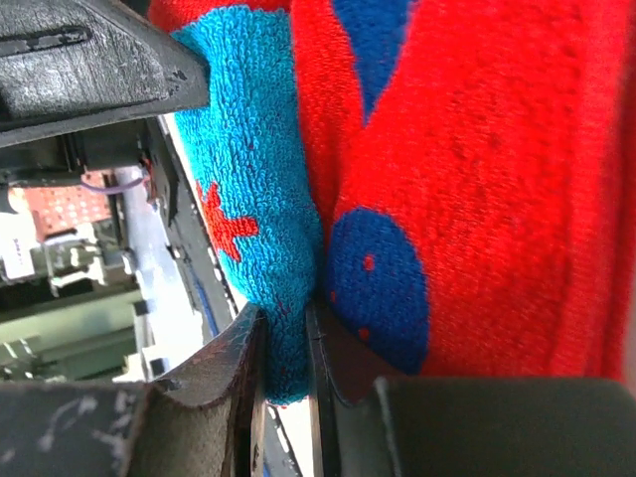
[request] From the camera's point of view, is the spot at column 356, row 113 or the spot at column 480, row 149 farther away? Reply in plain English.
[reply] My answer is the spot at column 356, row 113.
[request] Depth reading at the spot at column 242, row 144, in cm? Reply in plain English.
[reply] Approximately 11.8 cm.
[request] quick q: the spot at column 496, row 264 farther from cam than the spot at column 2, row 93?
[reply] No
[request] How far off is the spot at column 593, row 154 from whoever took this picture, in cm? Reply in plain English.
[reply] Around 6.8 cm.
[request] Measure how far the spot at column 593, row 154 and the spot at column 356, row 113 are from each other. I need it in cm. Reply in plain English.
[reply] About 5.4 cm, straight-line.
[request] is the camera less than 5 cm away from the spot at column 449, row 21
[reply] No
